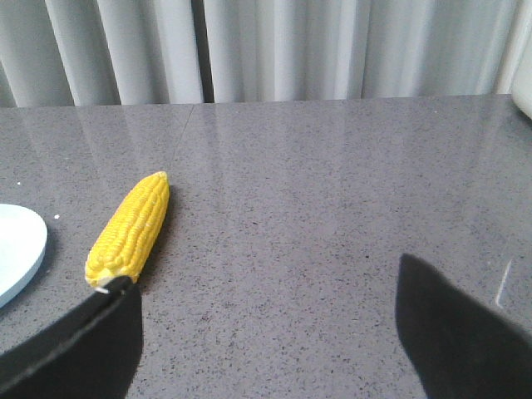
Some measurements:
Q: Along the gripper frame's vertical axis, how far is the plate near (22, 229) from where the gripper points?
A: 12.6 centimetres down
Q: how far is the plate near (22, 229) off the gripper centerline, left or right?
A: 26.6 centimetres left
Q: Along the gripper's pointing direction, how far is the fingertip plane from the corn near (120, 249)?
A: 21.9 centimetres
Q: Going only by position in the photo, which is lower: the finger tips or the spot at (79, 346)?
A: the spot at (79, 346)
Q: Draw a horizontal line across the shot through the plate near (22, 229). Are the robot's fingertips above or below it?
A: below
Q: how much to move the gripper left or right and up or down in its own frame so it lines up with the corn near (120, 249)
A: 12.9 centimetres left and 10.4 centimetres down
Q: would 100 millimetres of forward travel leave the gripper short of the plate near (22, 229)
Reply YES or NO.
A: YES
